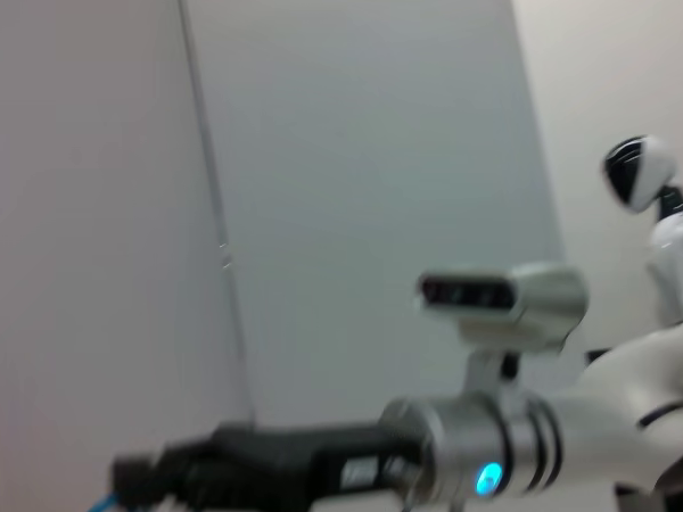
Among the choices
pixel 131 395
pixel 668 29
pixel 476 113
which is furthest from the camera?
pixel 668 29

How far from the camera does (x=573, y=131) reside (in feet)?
8.152

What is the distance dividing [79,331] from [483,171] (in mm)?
455

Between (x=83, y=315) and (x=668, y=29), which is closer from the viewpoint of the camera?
(x=83, y=315)

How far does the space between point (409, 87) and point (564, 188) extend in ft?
5.994

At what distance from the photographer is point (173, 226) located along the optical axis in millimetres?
779

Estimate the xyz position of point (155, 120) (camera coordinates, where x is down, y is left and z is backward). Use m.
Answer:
(-0.154, 0.210, -0.787)

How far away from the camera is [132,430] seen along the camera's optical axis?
25.24 inches

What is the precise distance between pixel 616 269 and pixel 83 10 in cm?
214.4

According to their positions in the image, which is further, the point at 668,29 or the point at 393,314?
the point at 668,29

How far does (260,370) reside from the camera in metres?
0.858

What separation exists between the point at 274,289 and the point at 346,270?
96 millimetres

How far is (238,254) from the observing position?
0.870 metres

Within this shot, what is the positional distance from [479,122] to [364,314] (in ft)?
0.843

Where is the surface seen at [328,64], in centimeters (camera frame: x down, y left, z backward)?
(-23.2, 1.6, -84.4)

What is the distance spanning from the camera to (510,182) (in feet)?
2.536

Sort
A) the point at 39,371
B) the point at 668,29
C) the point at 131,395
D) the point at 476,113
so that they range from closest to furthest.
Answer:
the point at 39,371 < the point at 131,395 < the point at 476,113 < the point at 668,29

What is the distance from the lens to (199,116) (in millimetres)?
888

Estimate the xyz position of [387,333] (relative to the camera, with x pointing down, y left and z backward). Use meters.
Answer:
(0.092, -0.054, -0.810)

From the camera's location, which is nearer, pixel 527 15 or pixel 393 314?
pixel 393 314

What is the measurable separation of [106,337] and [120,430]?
0.278 ft

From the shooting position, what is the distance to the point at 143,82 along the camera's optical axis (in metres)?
0.782

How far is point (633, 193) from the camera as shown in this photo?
6.610ft
